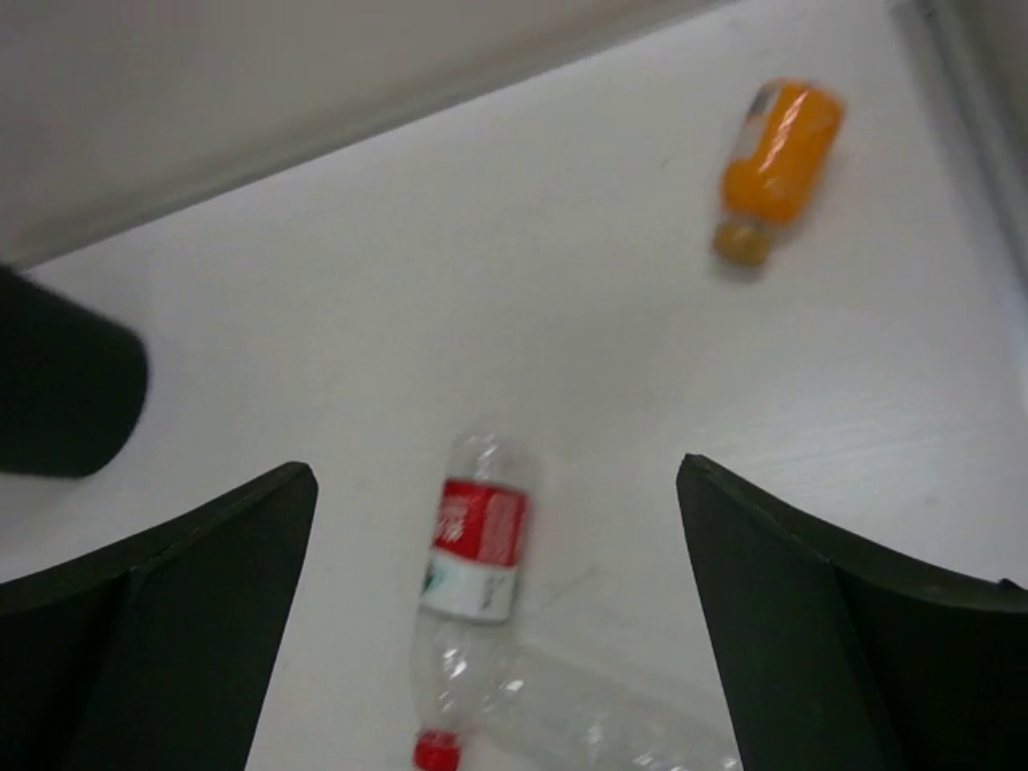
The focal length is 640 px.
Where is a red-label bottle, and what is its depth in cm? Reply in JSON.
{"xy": [474, 550], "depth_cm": 42.1}
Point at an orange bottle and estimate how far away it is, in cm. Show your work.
Position in the image: (776, 158)
Opposite edges: (737, 265), (810, 81)
Apparent size = sqrt((810 - 737)**2 + (265 - 81)**2) = 198 px
True size ~ 12.9 cm
Distance = focal length * true size / apparent size = 640 * 12.9 / 198 = 41.7 cm
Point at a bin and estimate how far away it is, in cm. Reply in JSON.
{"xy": [61, 392], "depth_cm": 60.2}
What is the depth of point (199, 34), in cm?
58.4
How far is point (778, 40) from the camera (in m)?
0.51
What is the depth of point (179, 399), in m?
0.66
